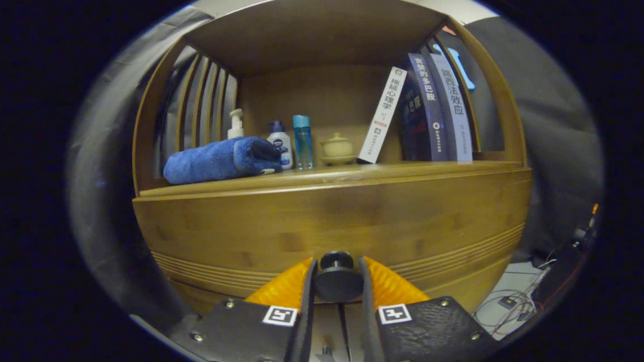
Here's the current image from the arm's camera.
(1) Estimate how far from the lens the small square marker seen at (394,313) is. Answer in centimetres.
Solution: Roughly 5.4 centimetres from the viewpoint.
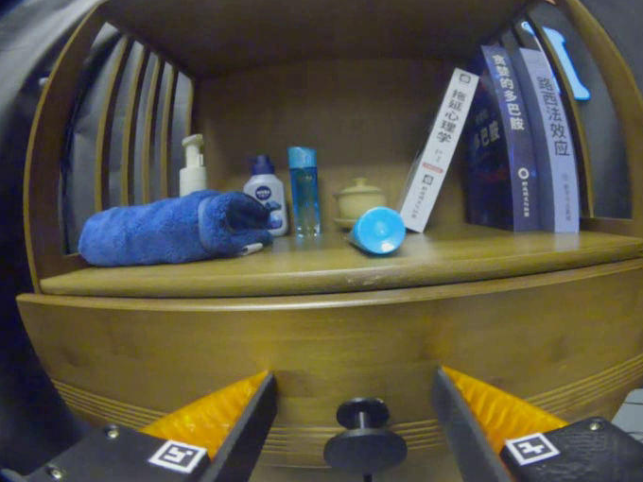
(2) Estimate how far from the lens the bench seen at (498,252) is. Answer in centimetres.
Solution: Roughly 17.3 centimetres from the viewpoint.
